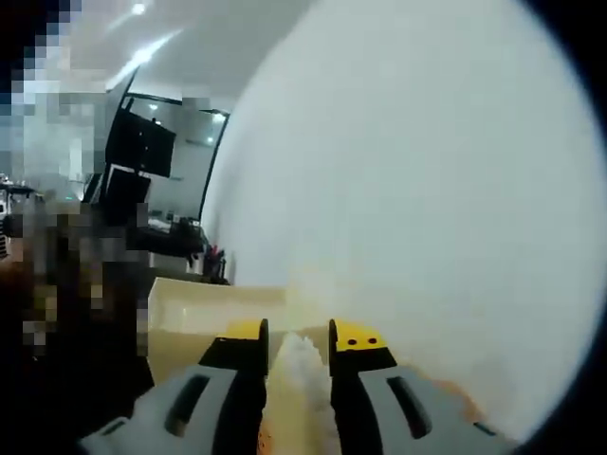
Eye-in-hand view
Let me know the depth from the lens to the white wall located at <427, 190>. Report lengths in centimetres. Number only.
16.2

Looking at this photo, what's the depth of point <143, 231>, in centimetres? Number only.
104.3

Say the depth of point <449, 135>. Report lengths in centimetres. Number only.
14.1

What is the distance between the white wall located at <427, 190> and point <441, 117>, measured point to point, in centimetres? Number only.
8.4

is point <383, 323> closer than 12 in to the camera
Yes.

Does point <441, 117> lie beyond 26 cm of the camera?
No.

